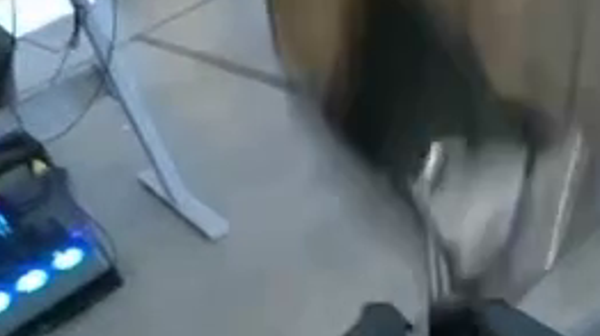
farther item, the spot at pixel (200, 3) vs the spot at pixel (344, 243): The spot at pixel (200, 3)
straight-line distance the spot at pixel (216, 328) to the spot at pixel (200, 3): 11.3 ft
the spot at pixel (246, 92) range from camera: 12.0 ft
the spot at pixel (216, 328) range from camera: 7.1 ft
the spot at pixel (273, 241) camera depth: 8.1 ft
